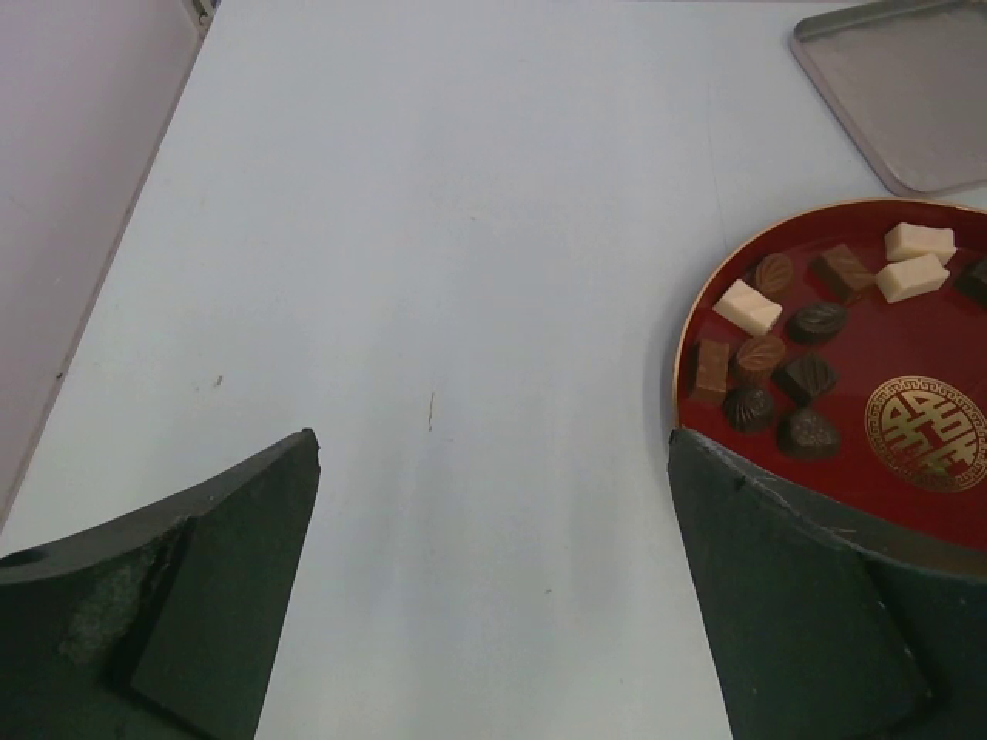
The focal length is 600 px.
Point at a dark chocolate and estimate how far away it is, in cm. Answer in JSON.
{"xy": [807, 438], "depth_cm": 33.2}
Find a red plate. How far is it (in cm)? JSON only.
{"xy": [913, 353], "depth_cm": 36.5}
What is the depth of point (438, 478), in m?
0.350
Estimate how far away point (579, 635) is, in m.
0.312
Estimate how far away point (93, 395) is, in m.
0.382
